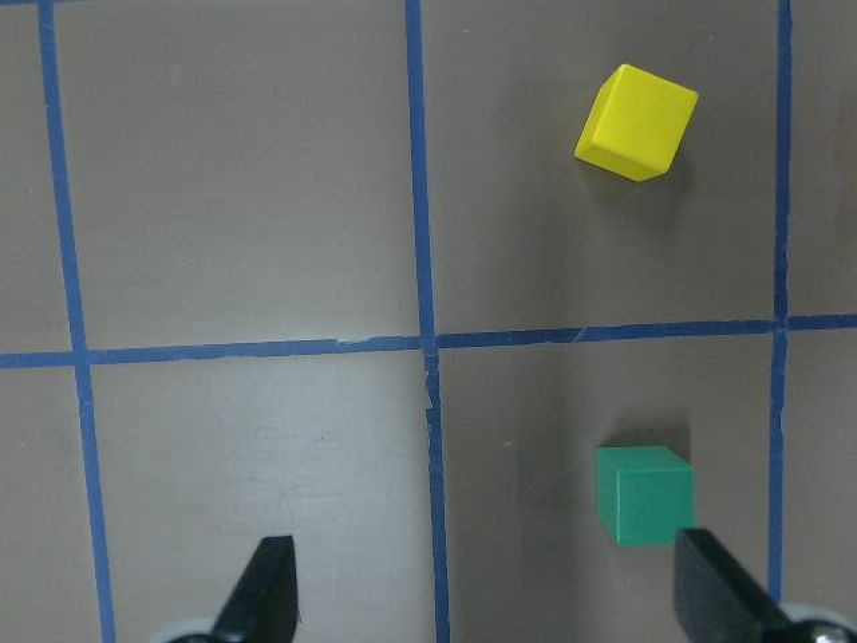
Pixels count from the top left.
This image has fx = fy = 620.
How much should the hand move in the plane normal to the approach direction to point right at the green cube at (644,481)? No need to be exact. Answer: right by 12 cm; down by 6 cm
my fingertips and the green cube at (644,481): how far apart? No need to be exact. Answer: 26 cm
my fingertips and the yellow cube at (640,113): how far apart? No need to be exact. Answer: 29 cm
